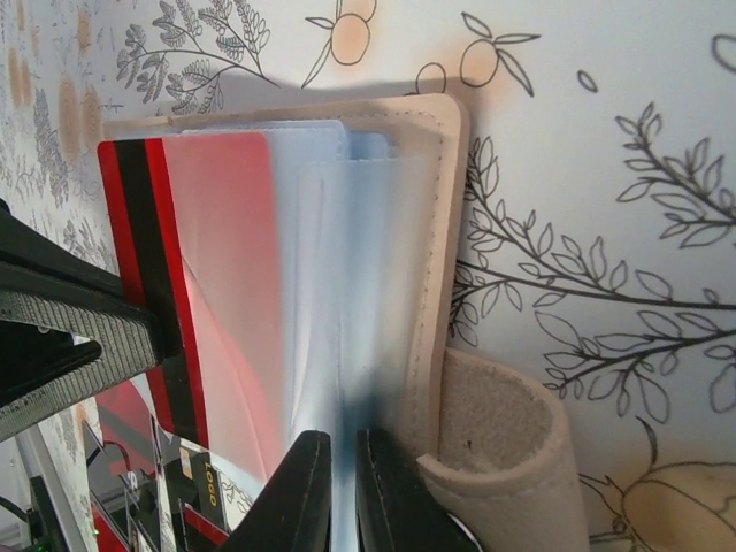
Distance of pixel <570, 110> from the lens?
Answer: Approximately 2.6 in
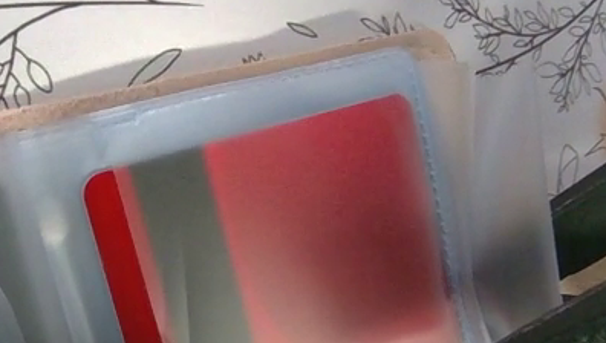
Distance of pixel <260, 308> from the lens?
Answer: Approximately 3.9 in
